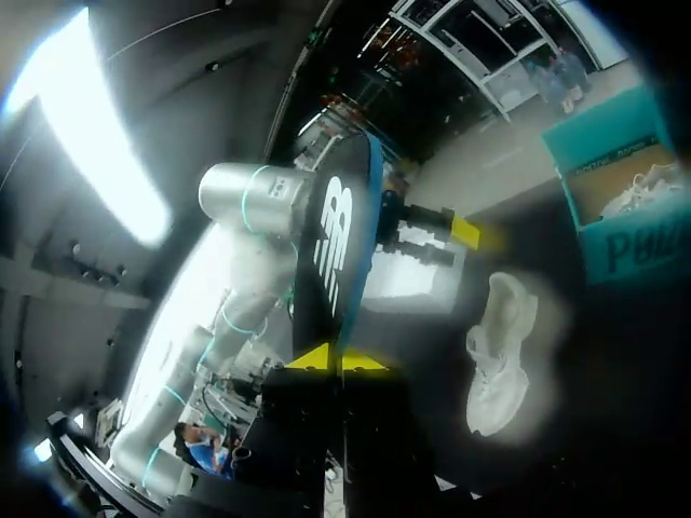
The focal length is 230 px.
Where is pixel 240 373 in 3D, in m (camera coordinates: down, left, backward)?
(1.911, 1.654, -3.240)

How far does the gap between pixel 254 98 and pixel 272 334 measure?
3.49m

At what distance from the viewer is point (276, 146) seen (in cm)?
471.0

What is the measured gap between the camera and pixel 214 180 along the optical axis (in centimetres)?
28.0

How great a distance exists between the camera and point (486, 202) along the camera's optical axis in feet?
5.36

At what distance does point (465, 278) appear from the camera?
1.749 ft

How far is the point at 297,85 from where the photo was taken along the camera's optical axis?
3109mm

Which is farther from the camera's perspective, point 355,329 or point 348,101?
point 348,101

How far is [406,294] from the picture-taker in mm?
564

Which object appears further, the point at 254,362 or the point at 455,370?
the point at 254,362

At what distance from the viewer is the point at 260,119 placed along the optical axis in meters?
3.45

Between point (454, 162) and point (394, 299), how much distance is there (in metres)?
2.65

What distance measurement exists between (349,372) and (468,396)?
420 millimetres

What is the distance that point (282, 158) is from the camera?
493.7 cm

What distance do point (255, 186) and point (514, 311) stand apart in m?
0.43

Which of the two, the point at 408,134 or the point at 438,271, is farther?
the point at 408,134

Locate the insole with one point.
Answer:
[335, 247]

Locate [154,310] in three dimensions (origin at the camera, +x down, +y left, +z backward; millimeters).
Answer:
(1008, 3700, -3415)
